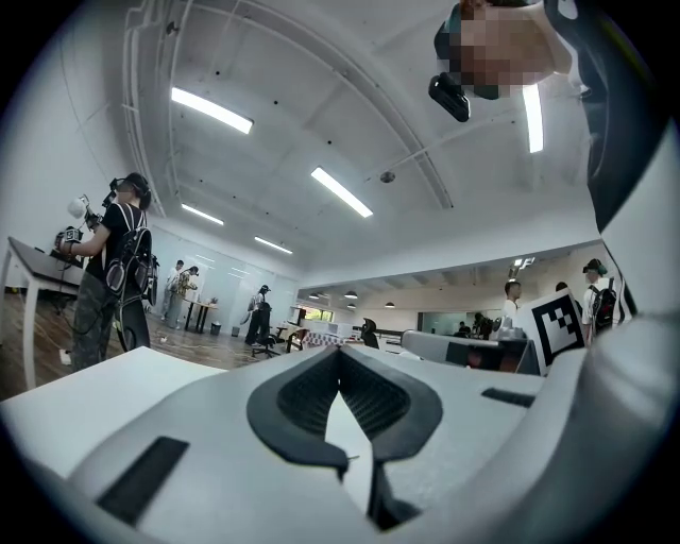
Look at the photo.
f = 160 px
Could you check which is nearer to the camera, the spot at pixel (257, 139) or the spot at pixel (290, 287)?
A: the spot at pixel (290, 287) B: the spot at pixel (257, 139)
B
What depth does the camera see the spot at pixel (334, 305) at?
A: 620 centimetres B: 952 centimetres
A
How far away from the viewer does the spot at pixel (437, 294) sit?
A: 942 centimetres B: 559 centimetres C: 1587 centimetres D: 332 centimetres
B
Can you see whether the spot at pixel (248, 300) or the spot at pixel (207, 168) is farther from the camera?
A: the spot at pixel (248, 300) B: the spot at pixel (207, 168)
A
